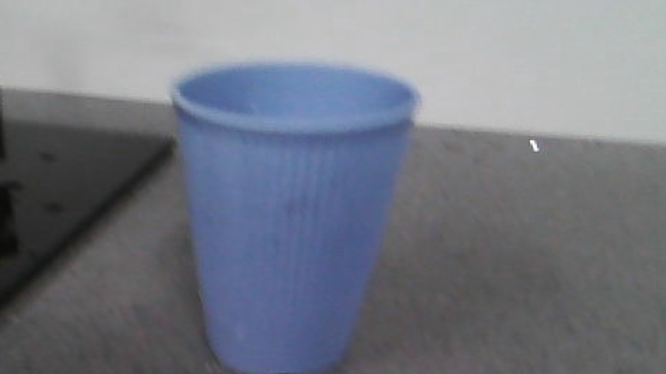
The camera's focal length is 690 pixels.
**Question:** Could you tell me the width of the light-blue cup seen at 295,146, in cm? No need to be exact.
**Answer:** Around 7 cm

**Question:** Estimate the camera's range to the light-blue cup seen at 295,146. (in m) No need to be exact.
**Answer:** Around 0.20 m

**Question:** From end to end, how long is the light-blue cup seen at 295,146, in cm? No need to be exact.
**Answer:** Around 12 cm

